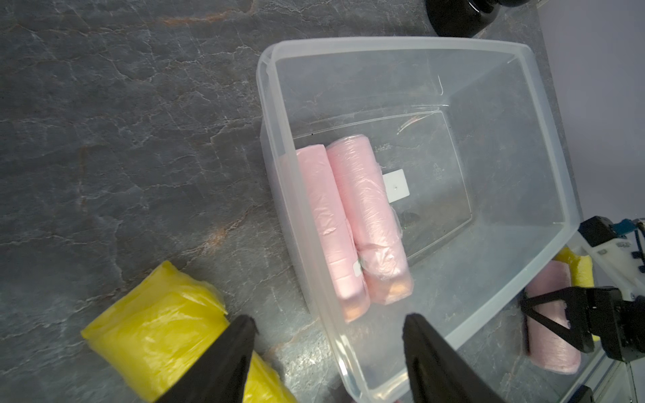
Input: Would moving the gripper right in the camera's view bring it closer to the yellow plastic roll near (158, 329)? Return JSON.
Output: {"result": "no"}
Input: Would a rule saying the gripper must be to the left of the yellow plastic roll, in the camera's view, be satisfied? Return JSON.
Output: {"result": "no"}
